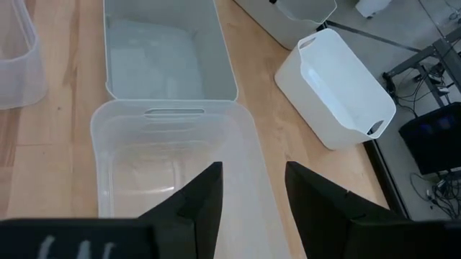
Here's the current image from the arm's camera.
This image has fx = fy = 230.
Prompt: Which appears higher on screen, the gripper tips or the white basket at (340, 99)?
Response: the white basket at (340, 99)

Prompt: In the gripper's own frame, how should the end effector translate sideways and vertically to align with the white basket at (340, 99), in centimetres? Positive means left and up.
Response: [-21.0, -5.2]

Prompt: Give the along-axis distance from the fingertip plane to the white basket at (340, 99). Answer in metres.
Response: 0.373

